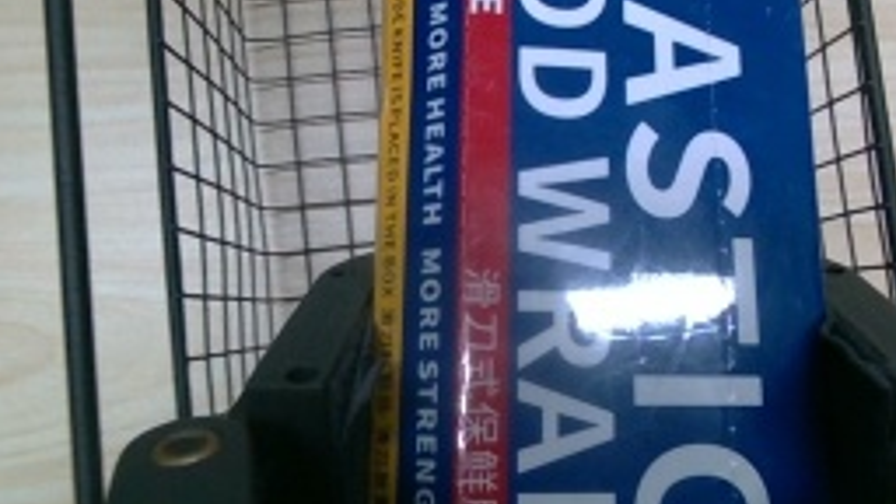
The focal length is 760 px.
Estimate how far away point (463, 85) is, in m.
0.084
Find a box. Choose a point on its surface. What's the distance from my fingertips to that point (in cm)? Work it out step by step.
Where the fingertips would meet: at (572, 309), depth ≈ 11.4 cm
Box: at (603, 498), depth ≈ 7.7 cm
Ahead = object depth - fingertip depth = 7.7 - 11.4 = -3.7 cm
Right of the fingertips ≈ 0.0 cm
Down from the fingertips ≈ 1.7 cm
Distance = √(ahead² + right² + down²) = √((-3.7)² + 0.0² + 1.7²) = 4.1 cm
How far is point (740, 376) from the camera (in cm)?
8.1
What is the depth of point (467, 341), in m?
0.079
